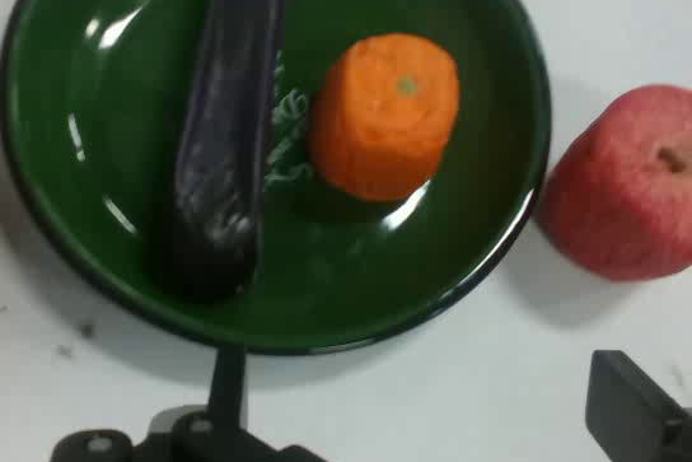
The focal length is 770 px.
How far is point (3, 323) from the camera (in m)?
0.31
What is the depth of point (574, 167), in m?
0.32
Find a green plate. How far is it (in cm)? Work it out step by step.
Location: (111, 9)
Edges: (4, 140), (548, 140)
Apparent span = 548 - 4 = 544 px
Physical span ≈ 21.7 cm
Depth = focal length * physical span / apparent span = 770 * 21.7 / 544 = 30.7 cm
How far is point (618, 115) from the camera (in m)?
0.30
